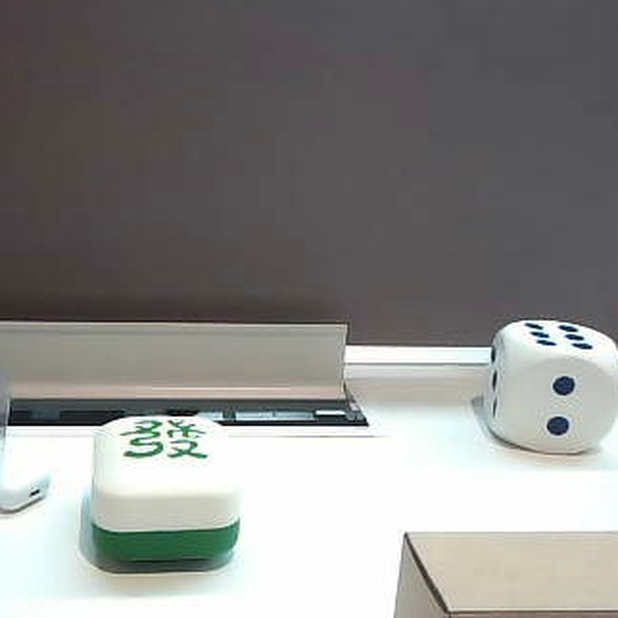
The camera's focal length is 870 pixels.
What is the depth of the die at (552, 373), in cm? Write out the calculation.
Physical span ≈ 10.1 cm
Opposite edges: (552, 321), (552, 451)
Span in pixels = 451 − 321 = 130 px
Distance = focal length × physical span ÷ span in pixels = 870 × 10.1 ÷ 130 = 67.6 cm
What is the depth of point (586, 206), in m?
0.757
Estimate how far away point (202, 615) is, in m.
0.460
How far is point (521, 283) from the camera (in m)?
0.781
